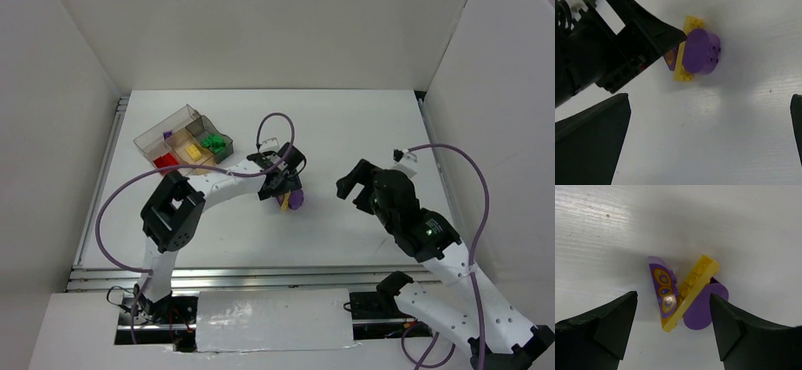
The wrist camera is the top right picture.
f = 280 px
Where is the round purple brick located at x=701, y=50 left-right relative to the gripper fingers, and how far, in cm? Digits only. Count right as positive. -2.0
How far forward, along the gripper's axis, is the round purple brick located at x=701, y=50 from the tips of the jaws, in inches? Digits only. 7.1
